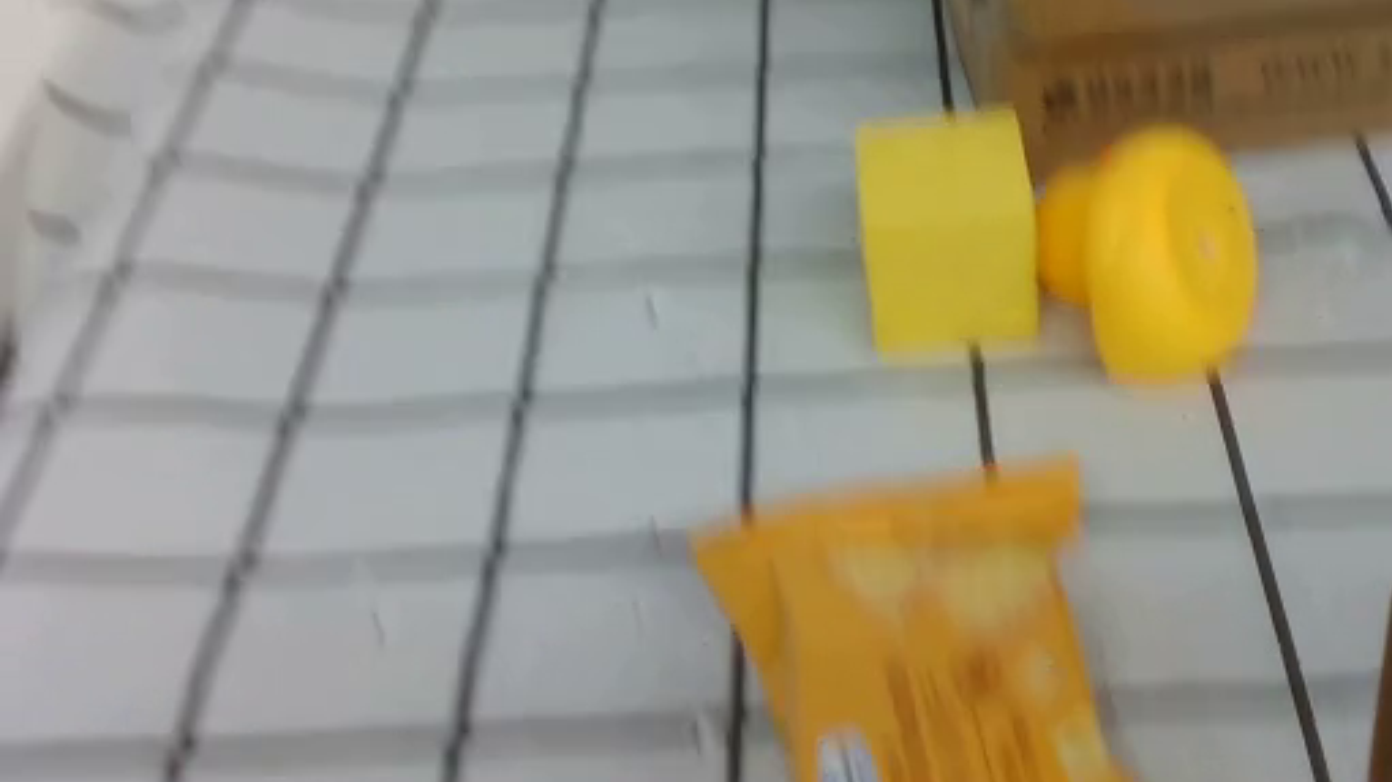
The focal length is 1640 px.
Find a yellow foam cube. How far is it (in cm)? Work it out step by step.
Position in the image: (946, 200)
Endpoints: (937, 118), (959, 340)
Size in the image = sqrt((959 - 937)^2 + (340 - 118)^2) = 223 px
Actual size ≈ 4.8 cm
Depth = focal length * actual size / size in the image = 1640 * 4.8 / 223 = 35.3 cm
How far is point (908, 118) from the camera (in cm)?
41.7
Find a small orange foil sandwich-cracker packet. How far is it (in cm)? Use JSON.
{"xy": [900, 614], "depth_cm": 26.5}
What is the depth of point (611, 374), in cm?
35.1
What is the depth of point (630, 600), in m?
0.304
